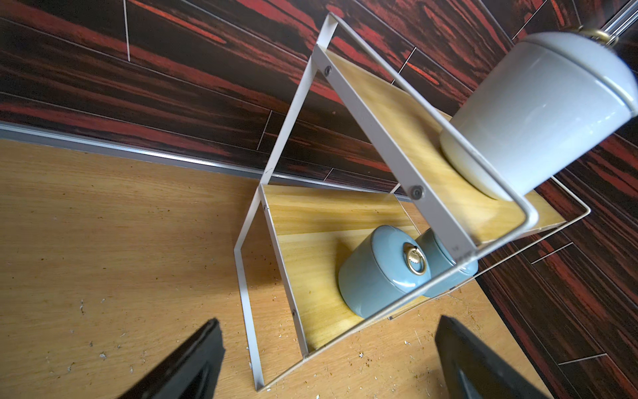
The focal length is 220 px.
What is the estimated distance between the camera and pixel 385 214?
1.361ft

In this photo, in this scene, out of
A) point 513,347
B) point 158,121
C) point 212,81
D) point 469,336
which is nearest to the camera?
point 469,336

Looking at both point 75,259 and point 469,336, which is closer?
point 469,336

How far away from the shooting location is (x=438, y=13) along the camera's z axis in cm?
40.5

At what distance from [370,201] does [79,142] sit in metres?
0.524

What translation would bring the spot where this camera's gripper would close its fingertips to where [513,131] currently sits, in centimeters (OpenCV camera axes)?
(11.2, -9.0, 3.9)

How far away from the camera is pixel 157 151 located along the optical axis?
452 millimetres

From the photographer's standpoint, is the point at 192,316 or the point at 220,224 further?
the point at 220,224

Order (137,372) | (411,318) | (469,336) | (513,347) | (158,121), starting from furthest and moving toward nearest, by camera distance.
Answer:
(513,347) > (411,318) > (158,121) > (137,372) > (469,336)

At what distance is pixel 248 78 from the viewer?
394 mm

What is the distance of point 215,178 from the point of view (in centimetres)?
48.4

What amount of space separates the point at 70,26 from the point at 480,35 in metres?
0.686

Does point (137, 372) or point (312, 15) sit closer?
point (137, 372)

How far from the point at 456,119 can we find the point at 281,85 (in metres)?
0.346

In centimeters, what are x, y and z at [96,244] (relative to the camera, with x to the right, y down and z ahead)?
(-32.2, 5.5, 31.2)

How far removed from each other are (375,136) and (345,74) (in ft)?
0.237

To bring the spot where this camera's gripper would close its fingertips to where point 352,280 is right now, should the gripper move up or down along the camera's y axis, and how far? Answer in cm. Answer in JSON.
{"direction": "down", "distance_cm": 2.8}

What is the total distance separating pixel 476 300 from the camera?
0.682m

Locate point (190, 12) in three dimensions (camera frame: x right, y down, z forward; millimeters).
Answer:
(-191, -249, 312)

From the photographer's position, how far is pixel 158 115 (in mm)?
405

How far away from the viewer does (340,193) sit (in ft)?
1.271

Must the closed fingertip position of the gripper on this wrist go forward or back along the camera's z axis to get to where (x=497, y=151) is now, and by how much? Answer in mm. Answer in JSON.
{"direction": "forward", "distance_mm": 46}

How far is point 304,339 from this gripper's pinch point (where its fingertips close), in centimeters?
13.5

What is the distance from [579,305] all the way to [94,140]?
3.765ft

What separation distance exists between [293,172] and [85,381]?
1.554ft

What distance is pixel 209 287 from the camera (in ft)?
1.140

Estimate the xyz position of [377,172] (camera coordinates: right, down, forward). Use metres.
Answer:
(0.163, -0.090, 0.722)
